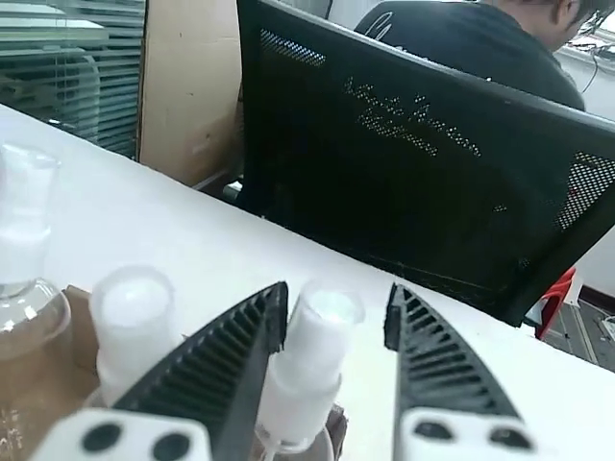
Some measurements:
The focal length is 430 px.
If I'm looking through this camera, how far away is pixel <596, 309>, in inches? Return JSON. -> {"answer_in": 80.6}
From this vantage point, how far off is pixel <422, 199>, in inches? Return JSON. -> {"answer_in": 21.3}
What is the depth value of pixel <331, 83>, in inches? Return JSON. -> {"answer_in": 19.4}
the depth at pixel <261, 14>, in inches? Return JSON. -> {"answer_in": 18.9}
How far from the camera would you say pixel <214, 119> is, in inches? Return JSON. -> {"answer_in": 58.9}
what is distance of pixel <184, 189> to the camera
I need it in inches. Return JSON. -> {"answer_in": 18.2}
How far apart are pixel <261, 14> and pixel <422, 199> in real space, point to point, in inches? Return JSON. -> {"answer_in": 11.2}
